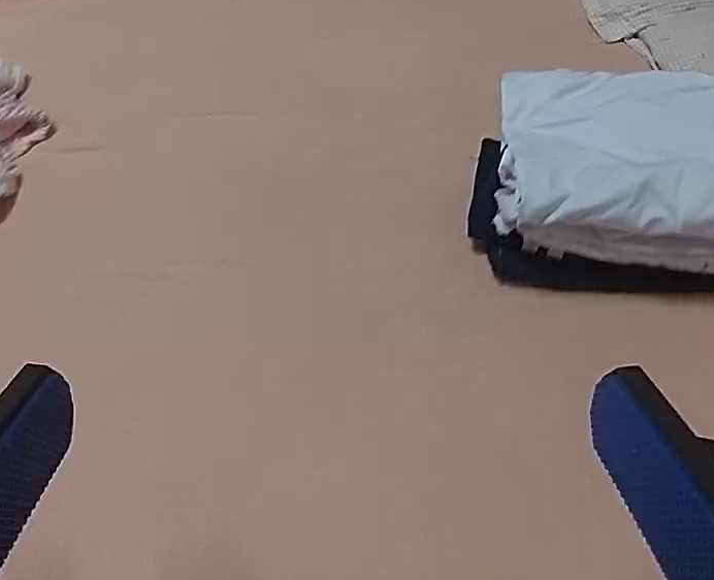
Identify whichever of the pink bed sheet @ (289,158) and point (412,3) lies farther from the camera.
point (412,3)

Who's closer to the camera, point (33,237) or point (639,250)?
point (639,250)

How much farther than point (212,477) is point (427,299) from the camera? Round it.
around 8 centimeters

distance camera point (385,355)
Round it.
around 41 centimeters

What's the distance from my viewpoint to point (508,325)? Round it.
around 42 centimeters

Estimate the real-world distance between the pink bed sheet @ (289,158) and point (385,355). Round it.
around 21 centimeters

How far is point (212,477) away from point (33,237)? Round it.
around 27 centimeters

